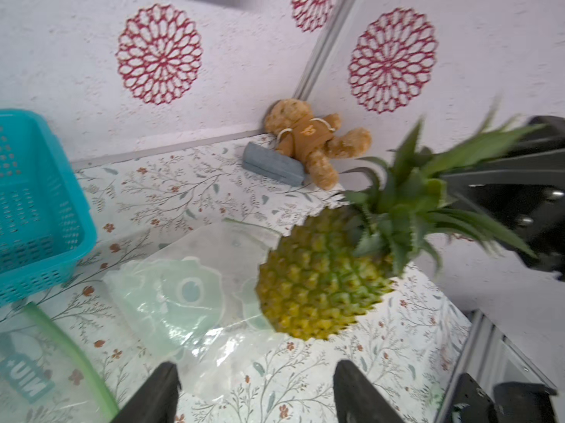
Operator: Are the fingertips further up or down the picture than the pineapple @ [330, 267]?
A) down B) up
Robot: A
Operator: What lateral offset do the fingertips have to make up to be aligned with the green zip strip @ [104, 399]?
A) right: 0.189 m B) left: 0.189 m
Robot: B
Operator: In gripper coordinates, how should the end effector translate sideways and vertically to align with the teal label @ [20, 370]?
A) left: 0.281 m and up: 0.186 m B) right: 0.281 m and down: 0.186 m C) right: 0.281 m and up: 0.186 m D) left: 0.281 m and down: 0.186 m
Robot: D
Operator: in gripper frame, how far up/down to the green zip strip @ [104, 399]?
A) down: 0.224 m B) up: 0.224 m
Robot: A
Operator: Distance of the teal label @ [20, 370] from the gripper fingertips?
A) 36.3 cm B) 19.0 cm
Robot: A
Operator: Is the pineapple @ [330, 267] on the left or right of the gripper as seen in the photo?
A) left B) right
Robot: B
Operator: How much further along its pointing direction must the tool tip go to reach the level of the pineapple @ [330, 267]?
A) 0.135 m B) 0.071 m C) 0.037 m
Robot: A
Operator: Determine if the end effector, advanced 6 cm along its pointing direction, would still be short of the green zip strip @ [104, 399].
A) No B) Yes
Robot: B
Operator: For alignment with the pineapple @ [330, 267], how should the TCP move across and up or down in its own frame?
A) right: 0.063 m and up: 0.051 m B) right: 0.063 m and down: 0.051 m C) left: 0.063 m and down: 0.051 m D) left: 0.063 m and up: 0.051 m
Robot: B
